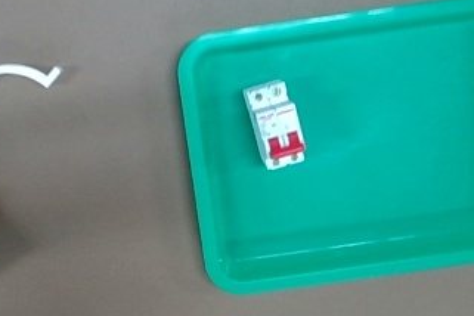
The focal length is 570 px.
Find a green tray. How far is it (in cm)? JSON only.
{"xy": [411, 95], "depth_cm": 56.5}
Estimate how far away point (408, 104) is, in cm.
56.7
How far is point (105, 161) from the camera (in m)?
0.58
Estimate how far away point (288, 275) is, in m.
0.58
